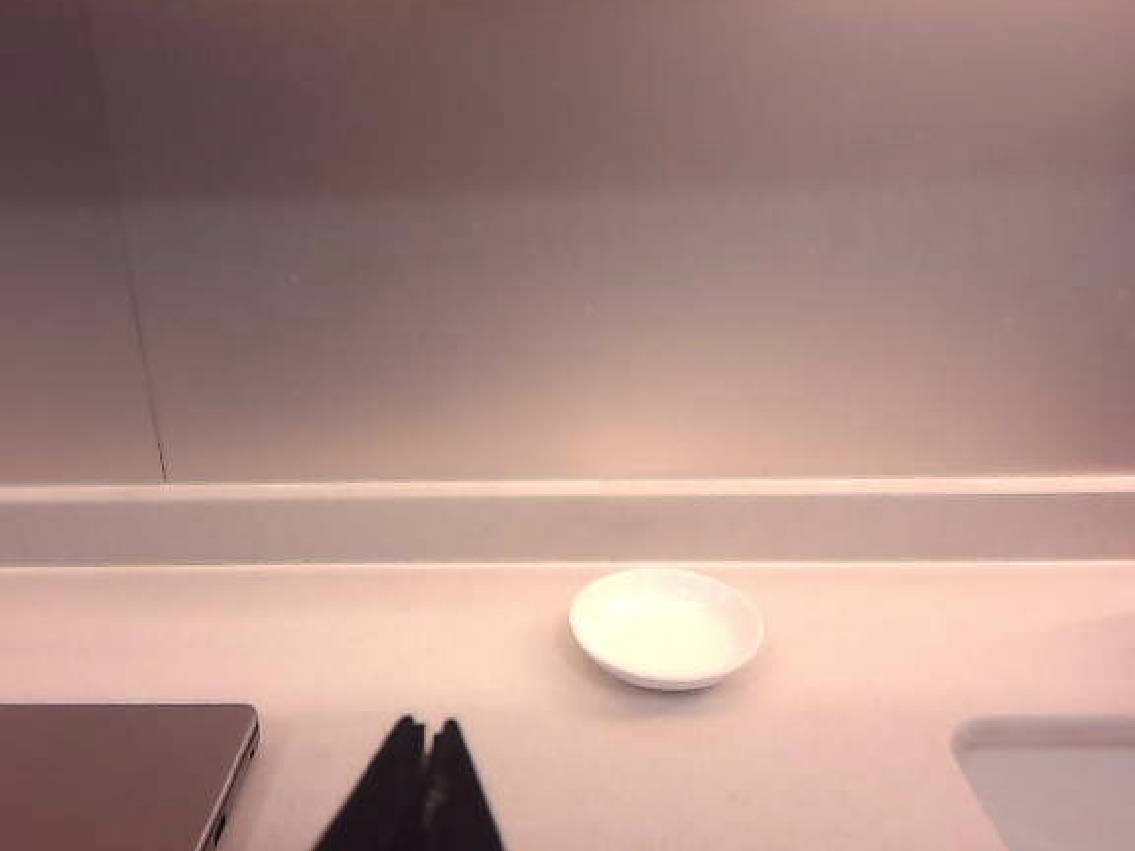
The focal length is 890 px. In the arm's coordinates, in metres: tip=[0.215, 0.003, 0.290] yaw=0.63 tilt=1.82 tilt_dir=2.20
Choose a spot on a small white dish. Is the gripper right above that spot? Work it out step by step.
Small white dish: pixel (668, 629)
Spot straight below the gripper: below the picture
Offset right in the picture ≈ 0.085 m
Offset up in the picture ≈ 0.365 m
Picture right, in the arm's axes = (cos(yaw), sin(yaw)) = (cos(0.63), sin(0.63)) = (0.808, 0.589)
Picture up, in the arm's axes = (-sin(yaw), cos(yaw)) = (-0.589, 0.808)
Move = offset right * picture right + offset up * picture up = 0.085 * (0.808, 0.589) + 0.365 * (-0.589, 0.808) = (-0.146, 0.345) m
Goal = tip + move = (0.215, 0.003) + (-0.146, 0.345) = (0.069, 0.348) m
Distance to move = sqrt((-0.146)^2 + 0.345^2) = 0.375 m
Lined up (within 0.02 m)? 0.375 >= 0.02, so no
